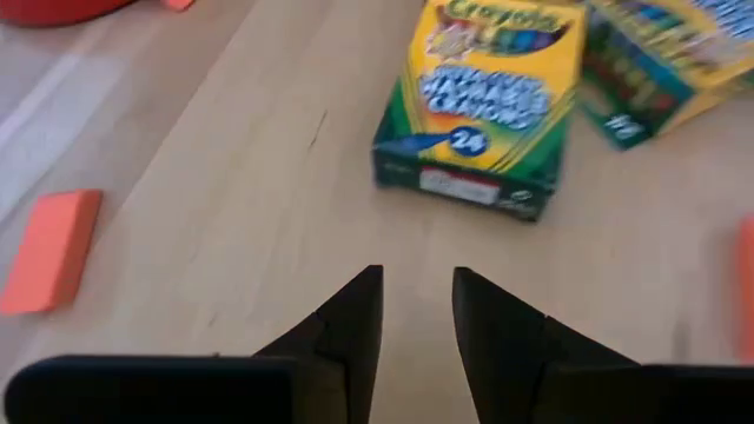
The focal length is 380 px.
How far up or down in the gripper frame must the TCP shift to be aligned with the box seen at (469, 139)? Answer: up: 1.3 inches
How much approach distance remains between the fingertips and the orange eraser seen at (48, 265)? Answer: roughly 1.6 inches
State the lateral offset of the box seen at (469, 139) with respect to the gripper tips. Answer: right: 1.0 inches
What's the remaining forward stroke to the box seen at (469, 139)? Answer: roughly 2.1 inches
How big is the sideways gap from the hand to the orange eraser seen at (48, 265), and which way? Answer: left: 5.7 inches
